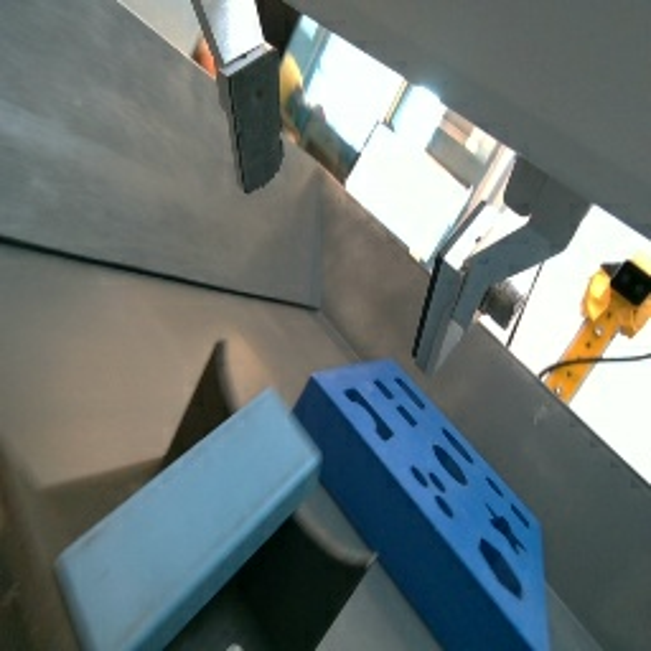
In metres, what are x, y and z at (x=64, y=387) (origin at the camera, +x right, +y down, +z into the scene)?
(-0.154, 0.029, 0.239)

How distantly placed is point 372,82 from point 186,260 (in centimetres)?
321.1

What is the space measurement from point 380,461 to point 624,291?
43.9 cm

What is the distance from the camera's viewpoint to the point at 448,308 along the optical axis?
106 mm

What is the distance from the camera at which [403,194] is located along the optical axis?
8.625ft

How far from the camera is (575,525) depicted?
491 mm

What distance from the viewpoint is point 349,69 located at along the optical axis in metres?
3.34

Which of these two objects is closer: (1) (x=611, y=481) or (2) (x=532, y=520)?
(2) (x=532, y=520)

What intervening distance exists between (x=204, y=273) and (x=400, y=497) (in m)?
0.28

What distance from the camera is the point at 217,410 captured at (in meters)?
0.22

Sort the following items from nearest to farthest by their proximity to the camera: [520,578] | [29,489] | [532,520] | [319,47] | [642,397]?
1. [29,489]
2. [520,578]
3. [532,520]
4. [642,397]
5. [319,47]

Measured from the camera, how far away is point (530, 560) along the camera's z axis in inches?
14.33

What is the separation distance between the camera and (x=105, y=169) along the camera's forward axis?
360 mm

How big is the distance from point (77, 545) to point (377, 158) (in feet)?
9.10

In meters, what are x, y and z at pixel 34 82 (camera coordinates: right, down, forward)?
(-0.227, -0.146, 0.315)

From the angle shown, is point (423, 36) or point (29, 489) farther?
point (29, 489)

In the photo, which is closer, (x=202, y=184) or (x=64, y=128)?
(x=64, y=128)

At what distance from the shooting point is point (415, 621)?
0.29m

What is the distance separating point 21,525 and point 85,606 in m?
0.03

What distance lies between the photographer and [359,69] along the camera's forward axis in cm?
330.4

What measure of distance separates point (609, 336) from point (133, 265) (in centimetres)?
60.0

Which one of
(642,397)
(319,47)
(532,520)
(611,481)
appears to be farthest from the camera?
(319,47)

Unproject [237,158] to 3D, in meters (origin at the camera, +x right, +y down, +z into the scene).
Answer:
(-0.031, -0.048, 0.154)
